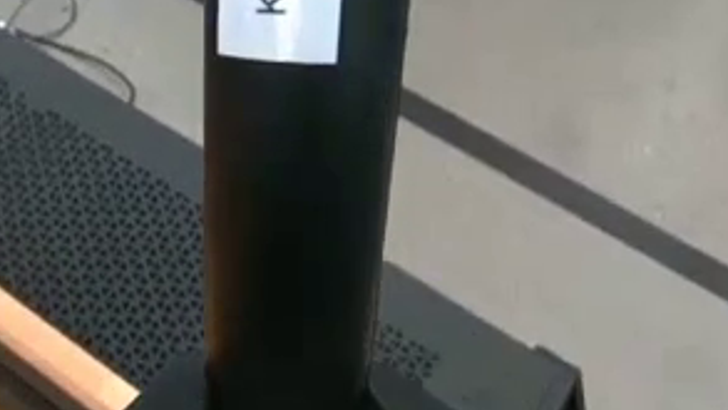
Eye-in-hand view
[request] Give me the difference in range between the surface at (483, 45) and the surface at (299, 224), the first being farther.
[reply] Approximately 1653 mm.
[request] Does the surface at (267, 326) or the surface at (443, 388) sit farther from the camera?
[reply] I'd go with the surface at (443, 388).
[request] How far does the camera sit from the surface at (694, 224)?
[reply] Estimated at 1574 mm.
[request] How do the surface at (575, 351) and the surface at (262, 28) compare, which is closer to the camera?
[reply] Looks like the surface at (262, 28).
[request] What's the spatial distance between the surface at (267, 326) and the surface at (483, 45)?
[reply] Around 1699 mm, point to point.
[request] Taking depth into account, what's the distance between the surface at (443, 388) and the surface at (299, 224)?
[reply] Looks like 456 mm.
